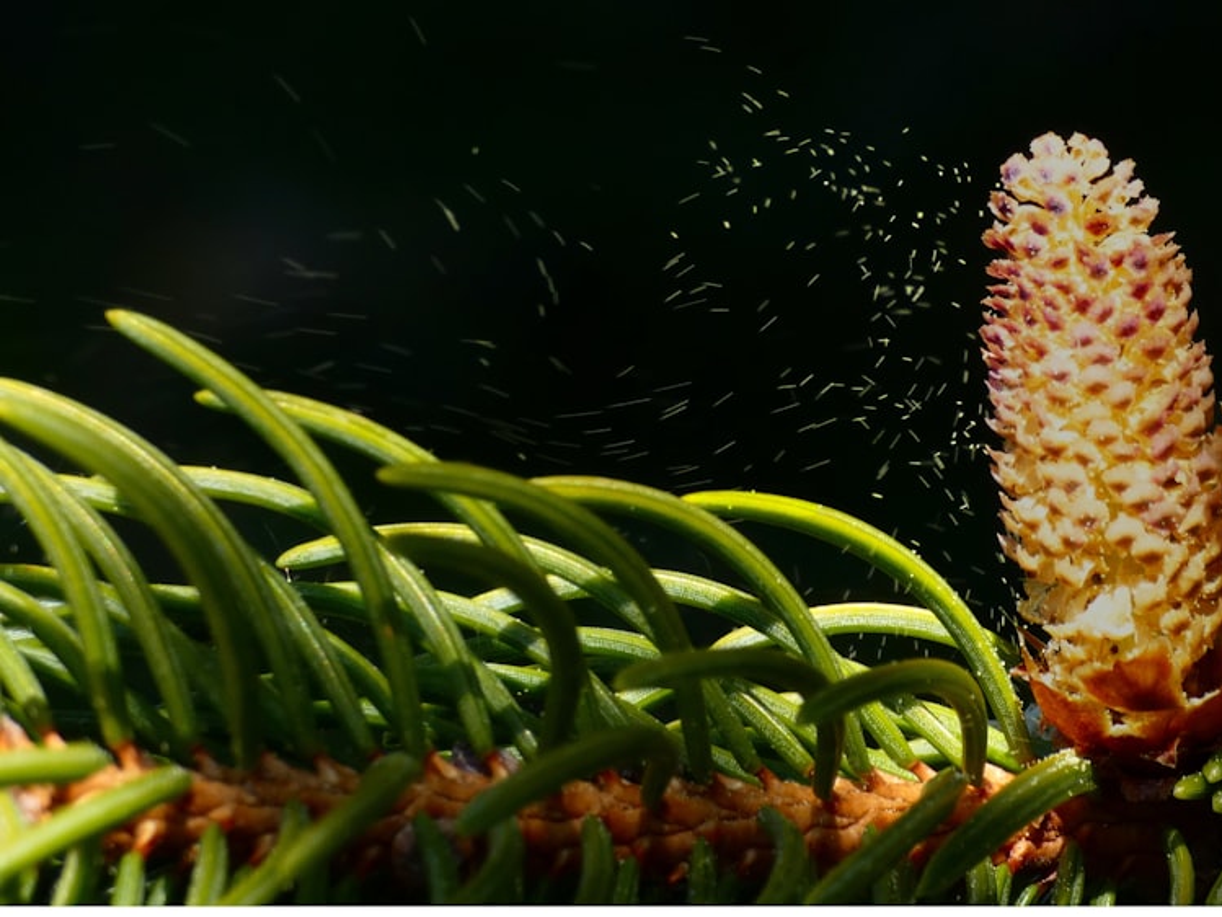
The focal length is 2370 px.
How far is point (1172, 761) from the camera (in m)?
0.087
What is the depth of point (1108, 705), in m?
0.087
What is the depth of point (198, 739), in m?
0.077
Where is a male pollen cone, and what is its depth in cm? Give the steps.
Location: (1128, 472)
Edge pixels: (1054, 134), (1191, 751)
Size in pixels = √((1191 − 1054)² + (751 − 134)²) = 632 px
Actual size ≈ 2.3 cm
Depth = focal length × actual size ÷ size in pixels = 2370 × 2.3 ÷ 632 = 8.6 cm
